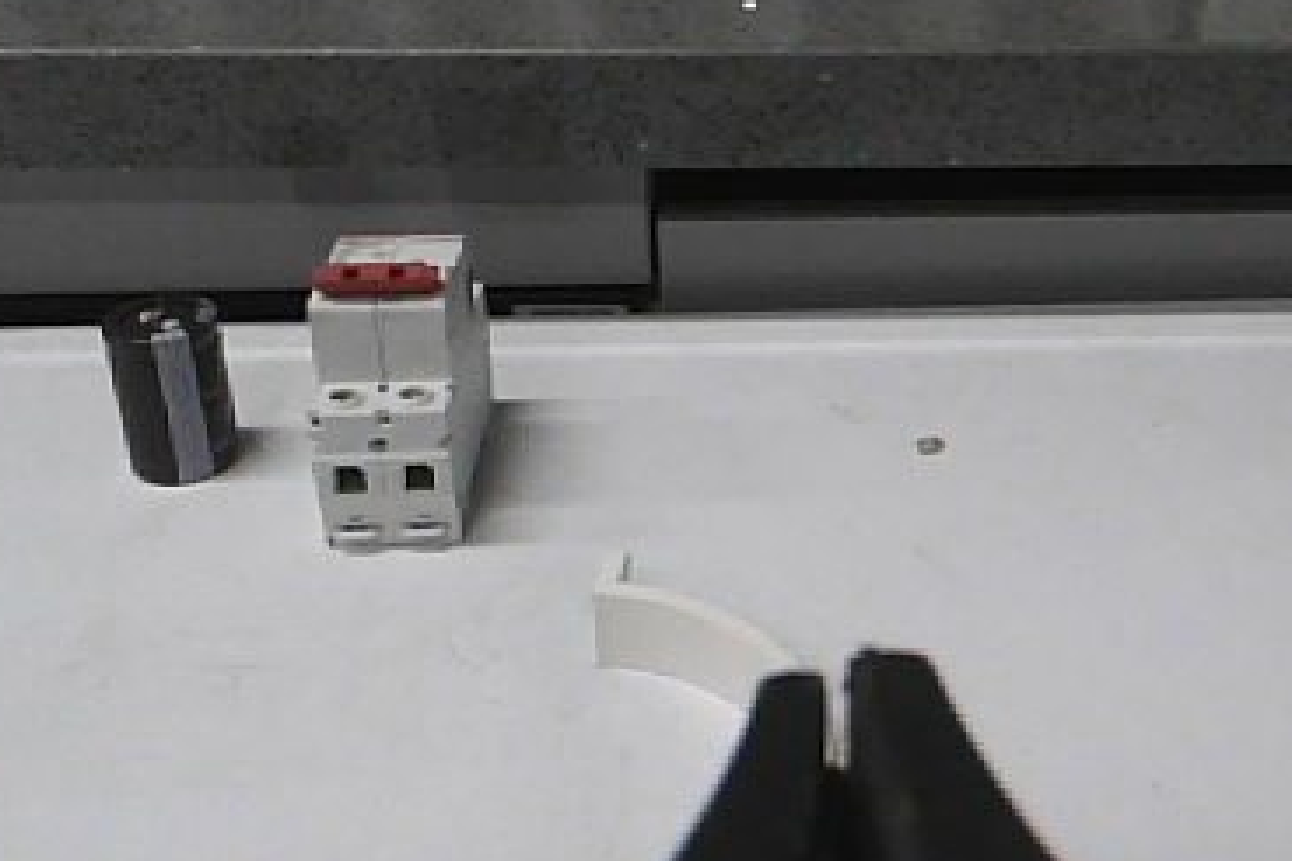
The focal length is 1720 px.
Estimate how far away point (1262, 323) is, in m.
0.57
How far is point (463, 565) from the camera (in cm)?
44.9
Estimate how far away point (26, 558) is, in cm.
45.2
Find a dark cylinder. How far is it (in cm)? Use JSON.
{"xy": [162, 341], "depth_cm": 46.5}
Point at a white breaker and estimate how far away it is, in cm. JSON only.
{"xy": [397, 306], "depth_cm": 43.6}
